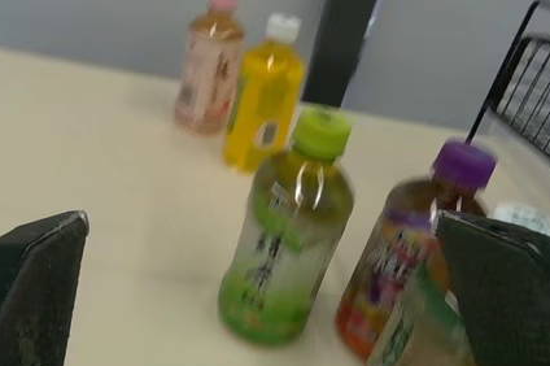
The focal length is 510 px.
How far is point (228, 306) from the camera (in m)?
0.333
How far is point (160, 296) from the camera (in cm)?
35.2
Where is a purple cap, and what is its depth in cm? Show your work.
Position in the image: (463, 164)
Opposite edges: (456, 184), (471, 144)
Apparent span = sqrt((471 - 456)**2 + (184 - 144)**2) = 43 px
Real span ~ 2.4 cm
Distance = focal length * real span / apparent span = 510 * 2.4 / 43 = 28.5 cm
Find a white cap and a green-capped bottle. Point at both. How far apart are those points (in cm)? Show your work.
White cap: at (284, 27), depth ~ 45.5 cm
Green-capped bottle: at (301, 199), depth ~ 27.9 cm
Offset across the image ~ 14.6 cm
Depth offset = 45.5 - 27.9 = 17.6 cm
Total distance = sqrt(offset across the image**2 + depth offset**2) = sqrt(14.6**2 + 17.6**2) = 22.9 cm
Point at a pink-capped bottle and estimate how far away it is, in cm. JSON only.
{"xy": [214, 34], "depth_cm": 51.7}
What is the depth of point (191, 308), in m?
0.350
